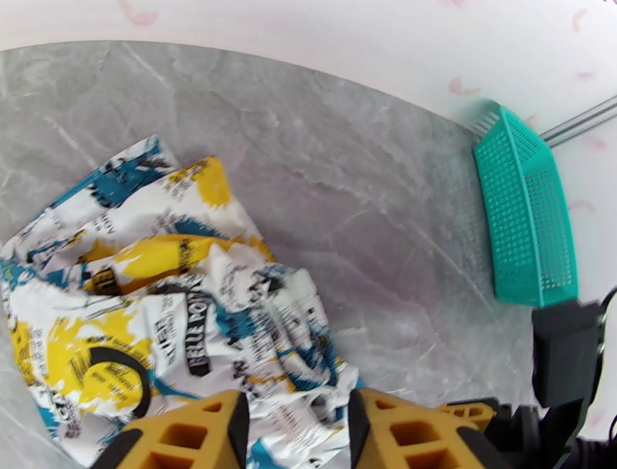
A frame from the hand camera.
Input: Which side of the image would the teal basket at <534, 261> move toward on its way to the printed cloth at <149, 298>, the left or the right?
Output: Left.
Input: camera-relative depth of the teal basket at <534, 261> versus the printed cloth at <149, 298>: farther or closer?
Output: Farther.
